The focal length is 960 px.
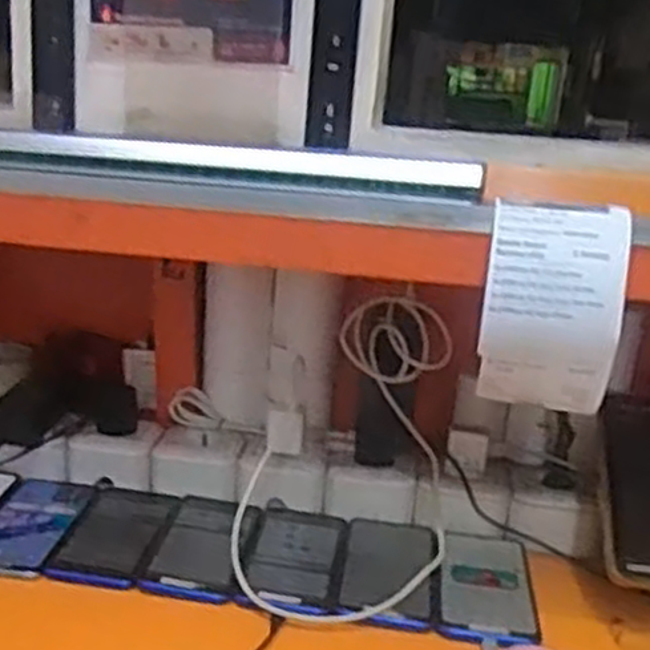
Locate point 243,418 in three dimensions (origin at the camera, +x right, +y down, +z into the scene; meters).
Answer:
(-0.082, 0.095, 0.971)

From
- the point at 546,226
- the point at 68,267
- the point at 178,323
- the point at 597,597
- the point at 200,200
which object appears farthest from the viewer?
the point at 68,267

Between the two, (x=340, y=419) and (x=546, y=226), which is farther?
(x=340, y=419)

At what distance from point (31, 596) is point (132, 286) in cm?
51.6

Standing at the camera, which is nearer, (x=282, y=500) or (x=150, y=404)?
(x=282, y=500)

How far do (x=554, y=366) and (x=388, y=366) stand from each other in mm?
280

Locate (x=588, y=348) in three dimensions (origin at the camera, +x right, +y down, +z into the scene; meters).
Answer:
(0.163, 0.016, 0.617)

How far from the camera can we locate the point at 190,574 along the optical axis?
28.92 inches

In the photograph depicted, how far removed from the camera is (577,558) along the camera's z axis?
0.826 metres

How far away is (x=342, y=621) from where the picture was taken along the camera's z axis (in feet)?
2.293

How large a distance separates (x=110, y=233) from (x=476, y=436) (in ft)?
1.270

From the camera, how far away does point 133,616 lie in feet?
2.265

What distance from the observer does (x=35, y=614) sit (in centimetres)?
67.9

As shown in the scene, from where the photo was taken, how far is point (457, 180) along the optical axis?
67.2cm

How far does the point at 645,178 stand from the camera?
3.058 ft

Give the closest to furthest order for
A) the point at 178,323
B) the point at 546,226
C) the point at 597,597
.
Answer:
the point at 546,226, the point at 597,597, the point at 178,323

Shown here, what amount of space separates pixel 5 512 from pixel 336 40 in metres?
0.545

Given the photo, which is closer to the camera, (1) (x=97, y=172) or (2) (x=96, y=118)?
(1) (x=97, y=172)

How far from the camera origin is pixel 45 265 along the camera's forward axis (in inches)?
44.13

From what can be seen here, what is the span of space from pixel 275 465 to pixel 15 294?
0.430 metres

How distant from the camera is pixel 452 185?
674mm

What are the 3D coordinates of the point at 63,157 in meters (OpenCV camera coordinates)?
(-0.194, -0.123, 0.714)

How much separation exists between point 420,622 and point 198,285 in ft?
1.353
